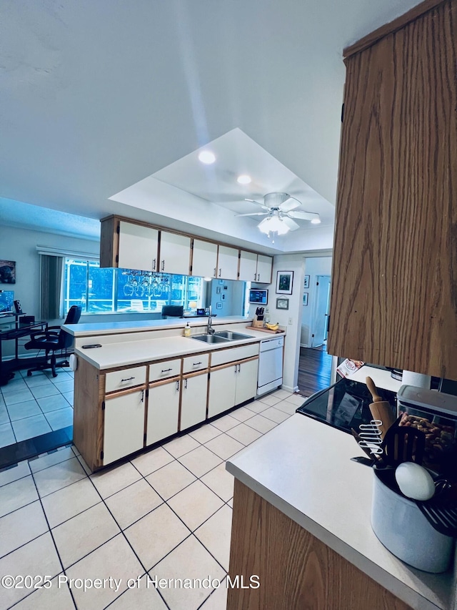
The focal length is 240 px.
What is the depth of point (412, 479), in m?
0.550
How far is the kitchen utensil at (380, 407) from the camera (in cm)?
82.0
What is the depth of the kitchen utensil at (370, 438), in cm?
77.6
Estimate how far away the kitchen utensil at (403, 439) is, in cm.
64.4
